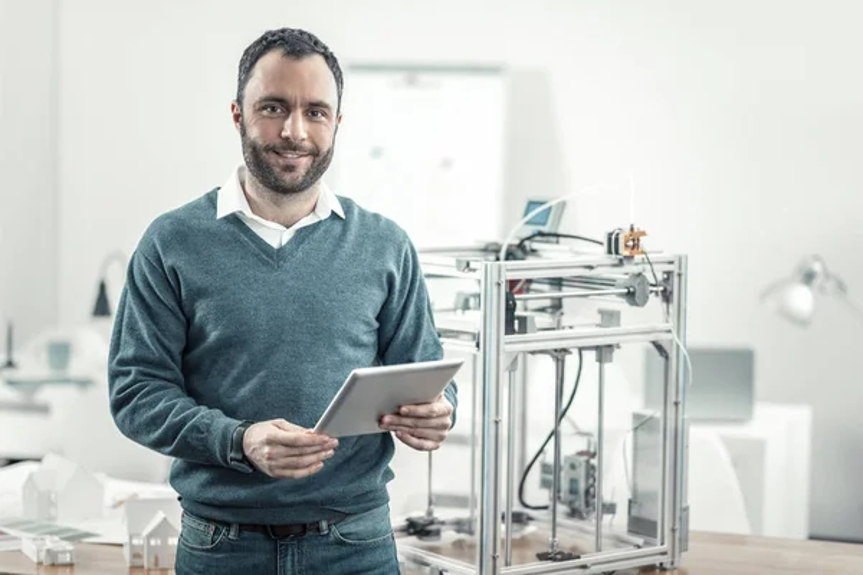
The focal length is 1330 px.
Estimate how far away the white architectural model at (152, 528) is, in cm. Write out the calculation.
Opposite edges: (152, 496), (152, 569)
Physical size ≈ 14.1 cm
Size in the image = 569 − 496 = 73 px
Depth = focal length × physical size / size in the image = 1330 × 14.1 / 73 = 256.9 cm
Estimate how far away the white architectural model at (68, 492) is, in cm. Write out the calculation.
Opposite edges: (22, 489), (103, 489)
Physical size ≈ 18.1 cm
Size in the image = 103 − 22 = 81 px
Depth = focal length × physical size / size in the image = 1330 × 18.1 / 81 = 297.2 cm
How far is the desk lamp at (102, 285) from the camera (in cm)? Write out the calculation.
Opposite edges: (116, 250), (99, 318)
Physical size ≈ 25.2 cm
Size in the image = √((116 − 99)² + (318 − 250)²) = 70 px
Depth = focal length × physical size / size in the image = 1330 × 25.2 / 70 = 478.8 cm
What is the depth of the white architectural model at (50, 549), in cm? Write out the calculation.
Opposite edges: (21, 550), (74, 550)
Physical size ≈ 10.4 cm
Size in the image = 74 − 21 = 53 px
Depth = focal length × physical size / size in the image = 1330 × 10.4 / 53 = 261.0 cm
